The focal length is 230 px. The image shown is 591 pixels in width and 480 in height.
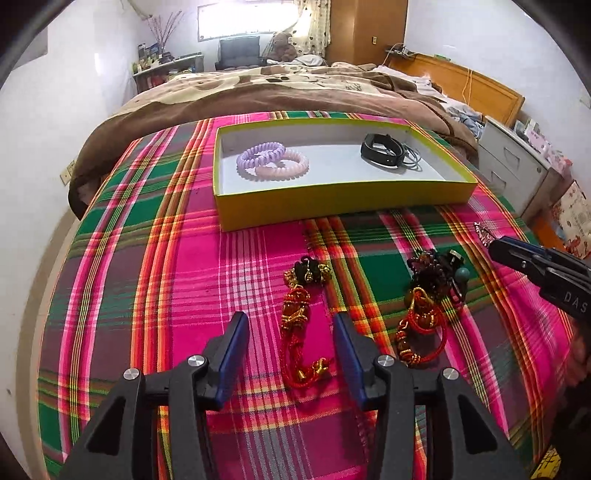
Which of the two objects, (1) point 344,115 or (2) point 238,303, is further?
(1) point 344,115

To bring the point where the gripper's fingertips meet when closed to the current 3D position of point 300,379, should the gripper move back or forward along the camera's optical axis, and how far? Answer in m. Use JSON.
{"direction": "back", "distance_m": 0.024}

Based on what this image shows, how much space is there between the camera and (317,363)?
10.9cm

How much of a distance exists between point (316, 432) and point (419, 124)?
3.109 ft

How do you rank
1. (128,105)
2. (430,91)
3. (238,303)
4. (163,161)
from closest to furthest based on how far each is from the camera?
(238,303), (163,161), (128,105), (430,91)

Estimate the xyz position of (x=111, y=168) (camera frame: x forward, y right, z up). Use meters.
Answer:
(0.512, -0.583, 0.289)

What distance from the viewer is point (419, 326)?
0.357 feet

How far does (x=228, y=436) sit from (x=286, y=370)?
4.8 cm

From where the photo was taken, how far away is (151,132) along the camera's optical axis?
19.78 inches

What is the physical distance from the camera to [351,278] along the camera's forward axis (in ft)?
0.481

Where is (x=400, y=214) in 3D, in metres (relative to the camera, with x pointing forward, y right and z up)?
(0.187, 0.097, 0.040)

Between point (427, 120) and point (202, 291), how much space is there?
3.204ft

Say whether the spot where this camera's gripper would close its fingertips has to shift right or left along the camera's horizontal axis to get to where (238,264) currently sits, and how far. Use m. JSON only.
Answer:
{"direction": "left", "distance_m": 0.036}

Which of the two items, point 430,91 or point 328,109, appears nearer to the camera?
point 328,109

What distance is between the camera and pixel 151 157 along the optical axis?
0.820ft

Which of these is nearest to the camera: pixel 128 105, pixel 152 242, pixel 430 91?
pixel 152 242

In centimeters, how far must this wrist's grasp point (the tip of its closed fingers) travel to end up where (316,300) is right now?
1.8

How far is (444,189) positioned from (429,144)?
0.121 metres

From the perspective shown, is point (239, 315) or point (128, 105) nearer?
point (239, 315)

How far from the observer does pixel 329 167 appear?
0.225m

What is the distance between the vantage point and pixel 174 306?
0.128 meters

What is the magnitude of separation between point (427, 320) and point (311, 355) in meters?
0.069

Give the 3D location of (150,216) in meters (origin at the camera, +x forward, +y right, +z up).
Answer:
(0.177, -0.131, 0.039)

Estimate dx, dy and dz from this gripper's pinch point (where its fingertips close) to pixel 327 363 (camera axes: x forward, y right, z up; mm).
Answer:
(-20, 19, -21)

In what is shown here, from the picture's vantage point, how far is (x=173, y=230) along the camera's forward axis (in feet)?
0.548

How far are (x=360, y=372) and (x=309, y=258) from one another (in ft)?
0.264

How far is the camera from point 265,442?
0.085 meters
